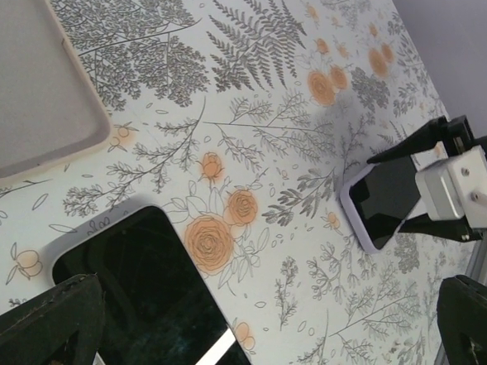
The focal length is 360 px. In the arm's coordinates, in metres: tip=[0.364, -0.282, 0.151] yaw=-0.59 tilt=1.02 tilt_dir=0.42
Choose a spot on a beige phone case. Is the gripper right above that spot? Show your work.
Beige phone case: pixel (6, 92)
Where the gripper would land: (111, 300)
Offset right in the picture ≈ -0.070 m
Offset up in the picture ≈ 0.106 m
Picture right, in the arm's axes = (cos(yaw), sin(yaw)) = (cos(-0.59), sin(-0.59)) = (0.831, -0.556)
Picture up, in the arm's axes = (-sin(yaw), cos(yaw)) = (0.556, 0.831)
Move = offset right · picture right + offset up · picture up = -0.070 · (0.831, -0.556) + 0.106 · (0.556, 0.831) = (0.001, 0.127) m
New position = tip + move = (0.364, -0.282) + (0.001, 0.127) = (0.365, -0.155) m
Distance to move = √(0.001² + 0.127²) = 0.127 m
Lined up (within 0.02 m)? 0.127 ≥ 0.02, so no
